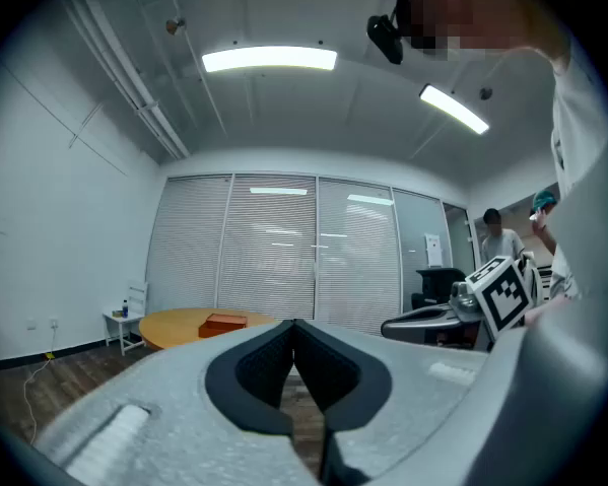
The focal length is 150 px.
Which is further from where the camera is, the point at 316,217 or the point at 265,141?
the point at 265,141

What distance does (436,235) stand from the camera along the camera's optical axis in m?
1.992

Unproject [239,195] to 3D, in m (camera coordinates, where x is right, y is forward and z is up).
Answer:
(-0.816, 1.795, 0.608)

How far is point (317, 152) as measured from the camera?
2.062 metres

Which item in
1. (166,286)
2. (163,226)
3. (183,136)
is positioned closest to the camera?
(166,286)

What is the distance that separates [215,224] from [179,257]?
0.620 metres

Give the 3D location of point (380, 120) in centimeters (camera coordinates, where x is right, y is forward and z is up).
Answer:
(136.8, 215.6, 218.2)

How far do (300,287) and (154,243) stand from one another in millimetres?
2012

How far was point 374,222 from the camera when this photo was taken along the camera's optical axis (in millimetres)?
1915

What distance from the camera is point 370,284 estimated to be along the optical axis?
5.669 feet

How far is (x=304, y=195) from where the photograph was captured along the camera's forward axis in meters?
1.889

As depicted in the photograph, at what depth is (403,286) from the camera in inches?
69.12

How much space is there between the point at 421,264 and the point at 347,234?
3.918 feet

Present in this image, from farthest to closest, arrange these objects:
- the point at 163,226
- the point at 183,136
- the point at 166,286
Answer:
1. the point at 183,136
2. the point at 163,226
3. the point at 166,286

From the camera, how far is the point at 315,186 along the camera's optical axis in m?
1.938

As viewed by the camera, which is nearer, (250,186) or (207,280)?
(207,280)

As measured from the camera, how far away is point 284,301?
1.586 meters

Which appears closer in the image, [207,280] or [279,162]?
[207,280]

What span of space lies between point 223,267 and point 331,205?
1.493 meters

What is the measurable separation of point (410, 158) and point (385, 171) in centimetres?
79.5

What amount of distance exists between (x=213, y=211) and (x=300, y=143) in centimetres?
158.5

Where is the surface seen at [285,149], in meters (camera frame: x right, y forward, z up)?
(-0.255, 2.017, 1.359)

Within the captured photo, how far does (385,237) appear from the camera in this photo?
188.4cm
